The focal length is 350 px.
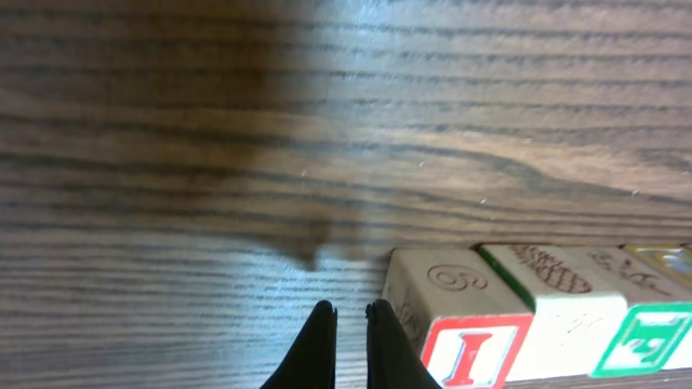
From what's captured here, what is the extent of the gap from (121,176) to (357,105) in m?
0.060

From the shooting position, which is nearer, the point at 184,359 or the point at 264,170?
the point at 264,170

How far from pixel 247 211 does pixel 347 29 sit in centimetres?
5.2

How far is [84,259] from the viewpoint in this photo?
9.1cm

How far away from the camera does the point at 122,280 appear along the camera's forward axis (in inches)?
3.78

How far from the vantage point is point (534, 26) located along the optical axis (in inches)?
3.51

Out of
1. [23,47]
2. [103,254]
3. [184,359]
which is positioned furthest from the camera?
[184,359]

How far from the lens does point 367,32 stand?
8.2cm

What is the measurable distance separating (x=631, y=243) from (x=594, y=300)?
5.5cm

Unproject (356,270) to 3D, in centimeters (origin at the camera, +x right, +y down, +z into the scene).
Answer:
(0.3, 2.4, 11.0)

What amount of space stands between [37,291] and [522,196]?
14.2 centimetres

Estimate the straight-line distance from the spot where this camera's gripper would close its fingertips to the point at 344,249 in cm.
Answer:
2.1

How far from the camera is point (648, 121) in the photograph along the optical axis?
109mm

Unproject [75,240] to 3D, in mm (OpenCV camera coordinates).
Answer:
(-69, 12, 89)

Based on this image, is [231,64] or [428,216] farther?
[428,216]

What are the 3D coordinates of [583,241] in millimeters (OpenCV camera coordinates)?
(85, 17, 125)

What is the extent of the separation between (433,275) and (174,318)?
0.077 m

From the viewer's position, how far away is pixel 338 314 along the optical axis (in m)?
0.117

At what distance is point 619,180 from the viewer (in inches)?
4.58

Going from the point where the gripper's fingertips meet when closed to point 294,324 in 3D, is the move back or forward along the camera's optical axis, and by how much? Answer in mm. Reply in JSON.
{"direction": "forward", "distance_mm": 20}

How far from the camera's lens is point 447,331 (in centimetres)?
8.6

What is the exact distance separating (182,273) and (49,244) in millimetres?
32

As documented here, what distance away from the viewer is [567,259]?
114 millimetres

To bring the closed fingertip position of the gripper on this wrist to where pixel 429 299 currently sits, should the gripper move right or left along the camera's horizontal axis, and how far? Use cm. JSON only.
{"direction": "right", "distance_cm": 2.2}

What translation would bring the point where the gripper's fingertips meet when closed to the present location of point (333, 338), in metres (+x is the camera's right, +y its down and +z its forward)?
(-0.002, -0.001, -0.016)

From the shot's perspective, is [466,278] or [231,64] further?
[466,278]

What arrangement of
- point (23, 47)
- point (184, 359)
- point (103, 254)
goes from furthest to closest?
1. point (184, 359)
2. point (103, 254)
3. point (23, 47)
